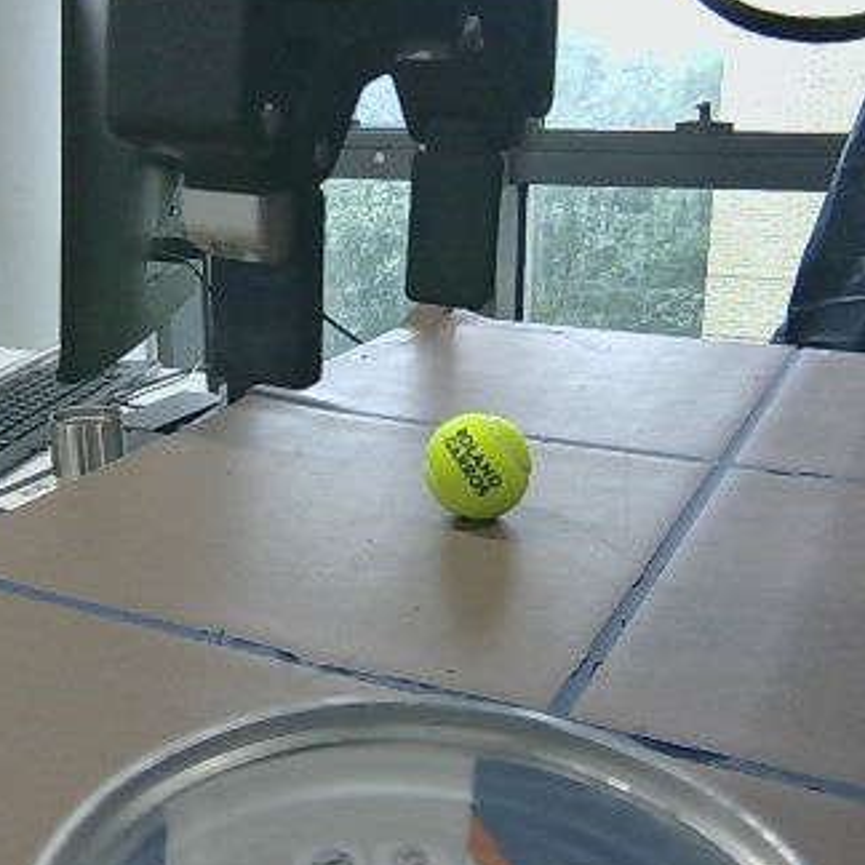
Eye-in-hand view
Would turning the camera right reduce the error in centring the monitor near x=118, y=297? Answer: no
Putting the tennis ball and the monitor in a lunchbox without changing their sideways order in the image, on which side does the monitor end up: left or right? Answer: left
